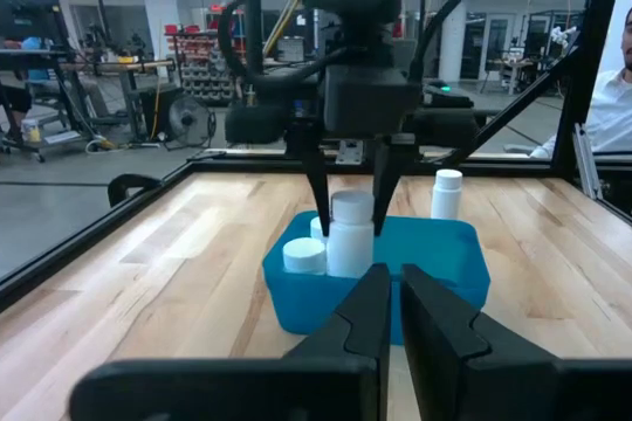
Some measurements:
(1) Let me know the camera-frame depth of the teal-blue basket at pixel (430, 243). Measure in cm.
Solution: 41.8 centimeters.
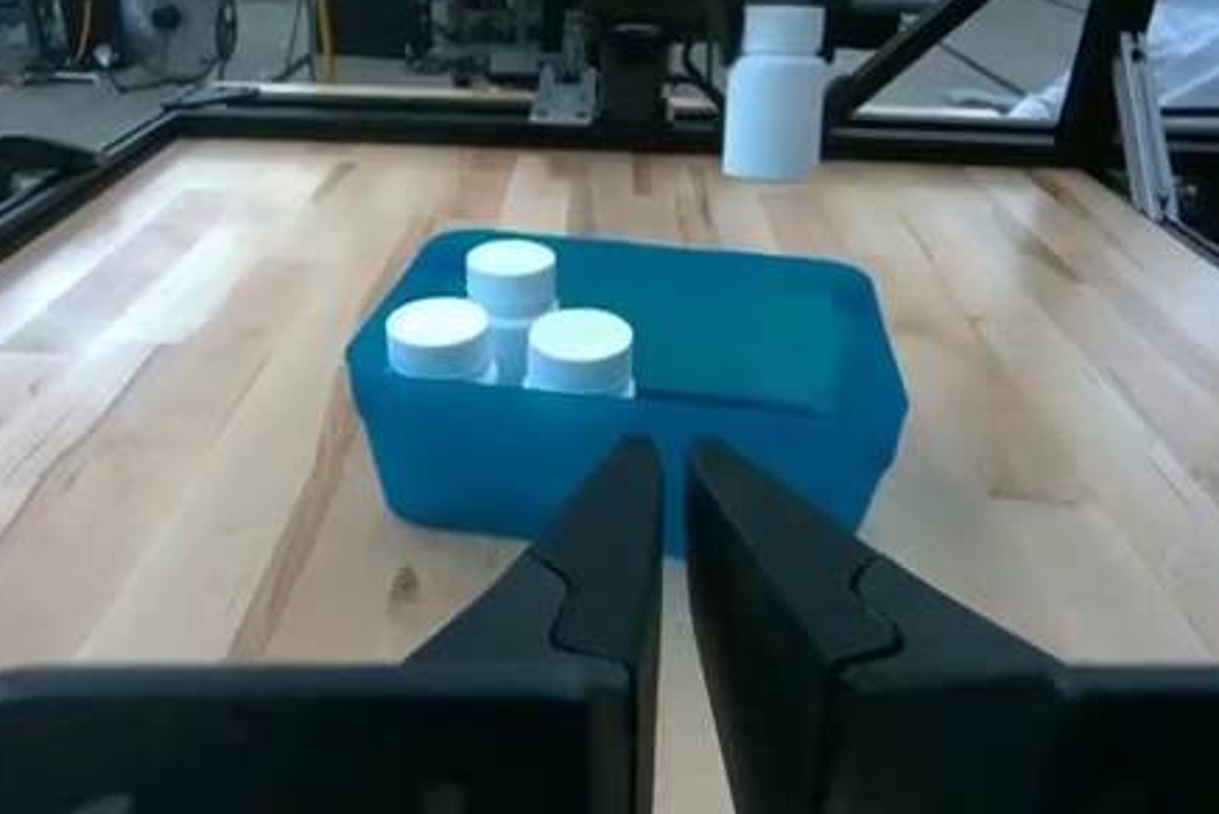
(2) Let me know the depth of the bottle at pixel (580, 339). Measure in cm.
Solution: 31.9 centimeters.
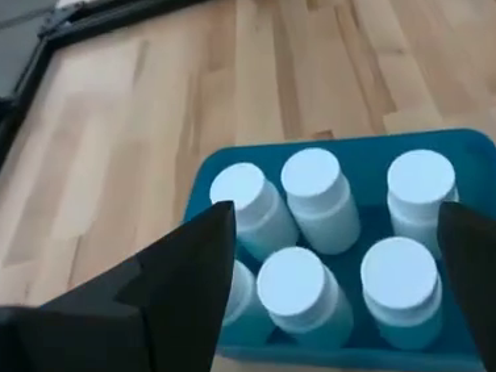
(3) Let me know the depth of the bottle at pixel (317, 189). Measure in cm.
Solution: 25.4 centimeters.
